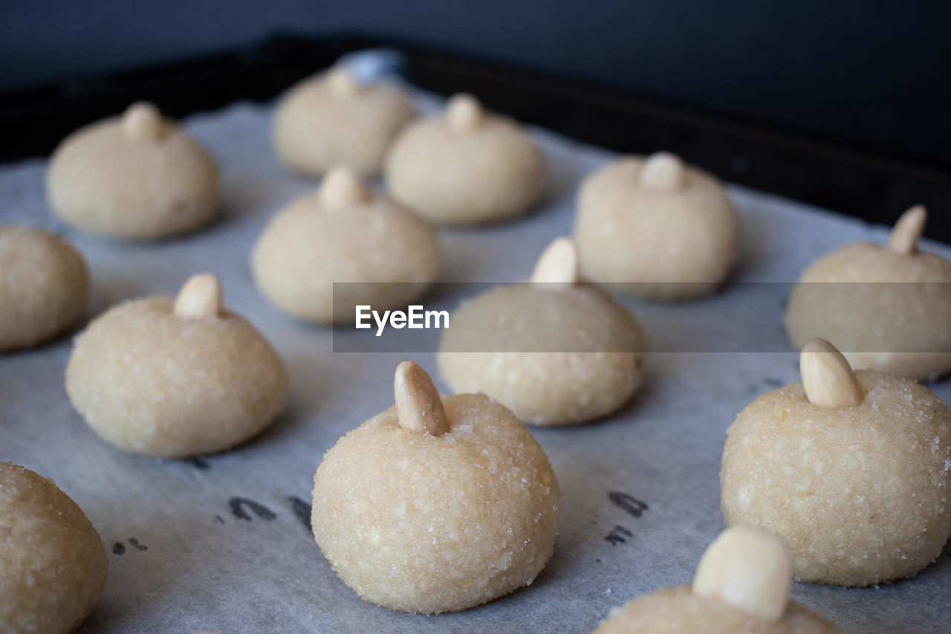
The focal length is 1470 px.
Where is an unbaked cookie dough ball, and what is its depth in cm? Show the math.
Pixel: (437, 501)
Opposite edges: (313, 510), (559, 493)
Apparent span = sqrt((559 - 313)^2 + (510 - 493)^2) = 247 px
Actual span ≈ 3.7 cm
Distance = focal length * actual span / apparent span = 1470 * 3.7 / 247 = 22.0 cm
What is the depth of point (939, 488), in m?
0.221
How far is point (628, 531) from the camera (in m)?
0.239
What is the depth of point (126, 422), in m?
0.251
